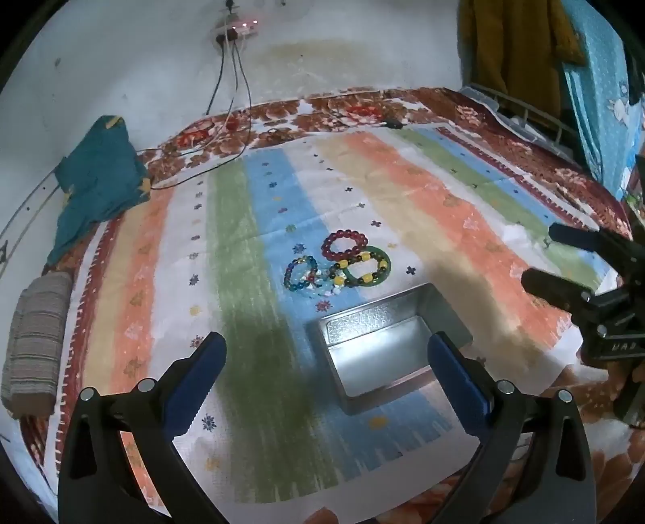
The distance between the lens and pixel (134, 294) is 359 millimeters.
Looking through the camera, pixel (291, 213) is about 474 millimeters away.
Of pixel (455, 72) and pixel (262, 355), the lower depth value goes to pixel (262, 355).
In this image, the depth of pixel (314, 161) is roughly 620 millimeters.
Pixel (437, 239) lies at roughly 404 millimeters from the camera.
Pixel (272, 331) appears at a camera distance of 308 millimeters.
